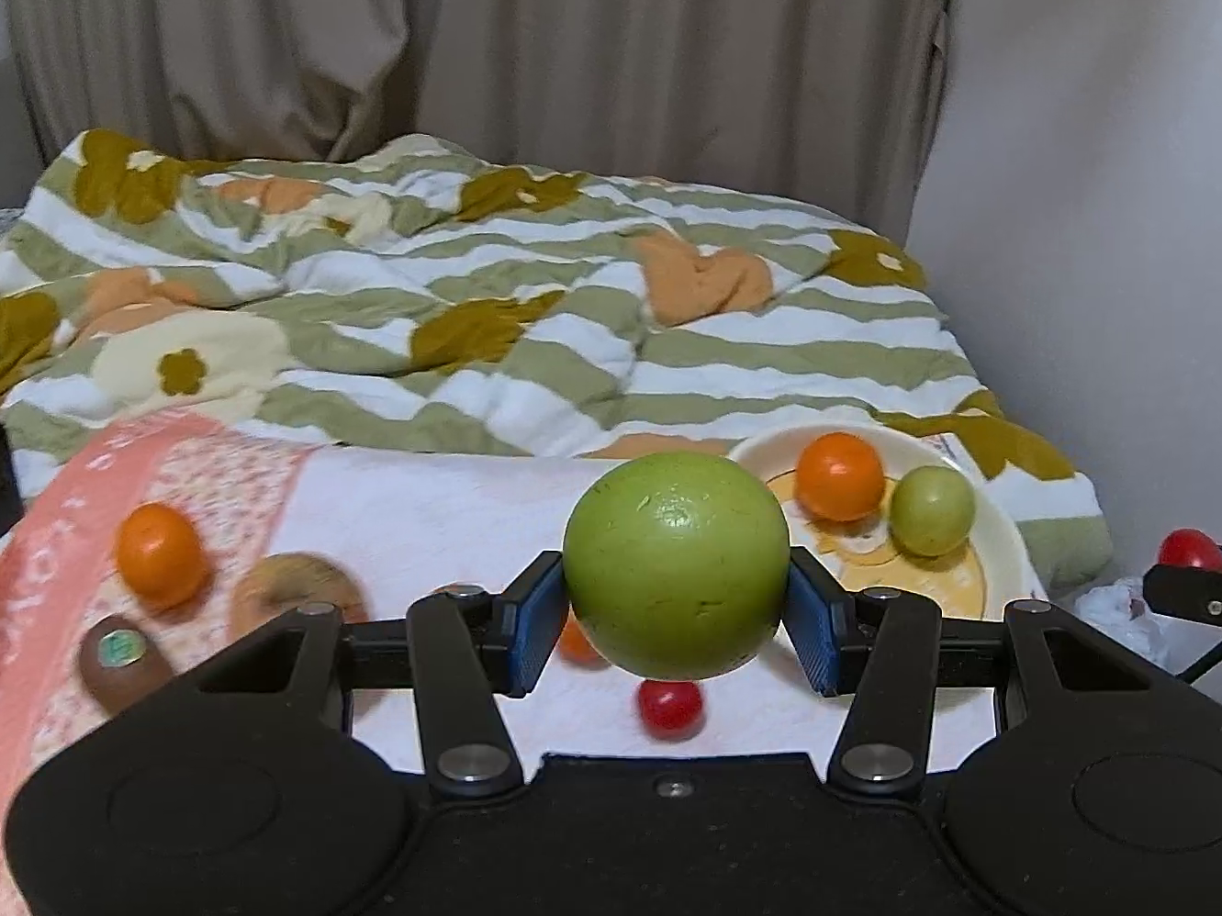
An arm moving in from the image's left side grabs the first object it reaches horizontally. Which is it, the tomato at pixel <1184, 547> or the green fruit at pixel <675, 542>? The green fruit
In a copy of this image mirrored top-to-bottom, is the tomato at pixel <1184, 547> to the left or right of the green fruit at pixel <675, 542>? Right
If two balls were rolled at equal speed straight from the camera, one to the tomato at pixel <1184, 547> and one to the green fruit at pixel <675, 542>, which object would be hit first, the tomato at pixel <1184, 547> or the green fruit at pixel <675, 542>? The green fruit
